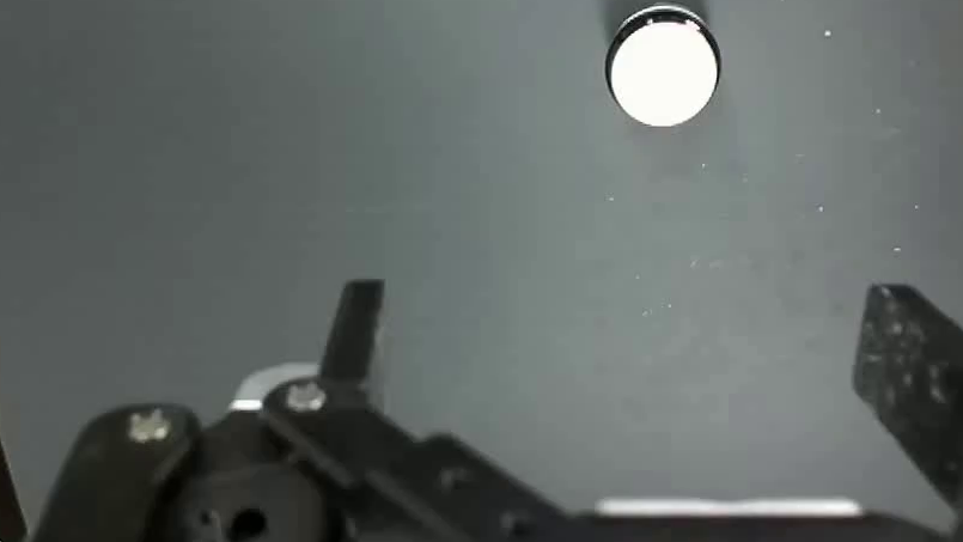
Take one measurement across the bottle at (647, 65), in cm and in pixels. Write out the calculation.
Real span ≈ 6.0 cm
Edge pixels: (604, 65), (720, 65)
Span in the image = 720 − 604 = 116 px
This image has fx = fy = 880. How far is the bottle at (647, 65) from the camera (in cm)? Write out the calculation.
Depth = focal length × real span / span in the image = 880 × 6.0 / 116 = 45.5 cm
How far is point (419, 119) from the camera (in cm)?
62.3
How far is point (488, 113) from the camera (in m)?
0.612
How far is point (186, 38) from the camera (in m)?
0.637
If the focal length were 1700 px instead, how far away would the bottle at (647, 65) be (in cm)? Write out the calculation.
Depth = focal length × real span / span in the image = 1700 × 6.0 / 116 = 87.9 cm
